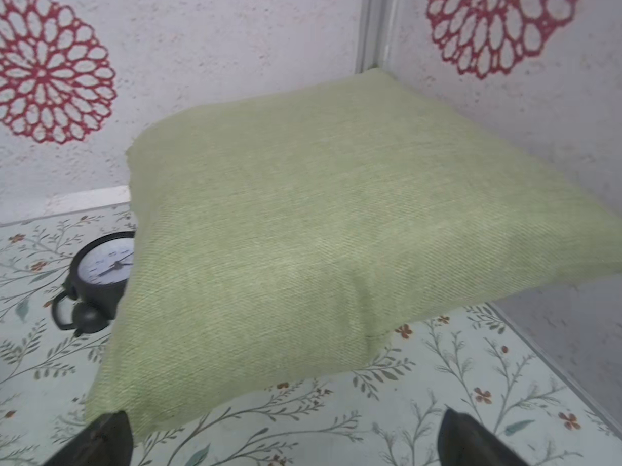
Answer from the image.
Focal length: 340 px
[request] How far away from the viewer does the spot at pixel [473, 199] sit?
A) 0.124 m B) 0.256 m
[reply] B
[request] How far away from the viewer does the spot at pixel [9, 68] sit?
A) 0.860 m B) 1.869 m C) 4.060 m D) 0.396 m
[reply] D
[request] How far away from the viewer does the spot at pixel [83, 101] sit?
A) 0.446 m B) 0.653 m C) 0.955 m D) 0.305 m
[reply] A
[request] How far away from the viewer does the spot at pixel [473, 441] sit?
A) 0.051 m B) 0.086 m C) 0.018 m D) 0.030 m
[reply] B
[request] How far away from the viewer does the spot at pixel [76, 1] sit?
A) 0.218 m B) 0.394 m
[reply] B
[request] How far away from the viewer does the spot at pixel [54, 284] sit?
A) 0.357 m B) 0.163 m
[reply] A
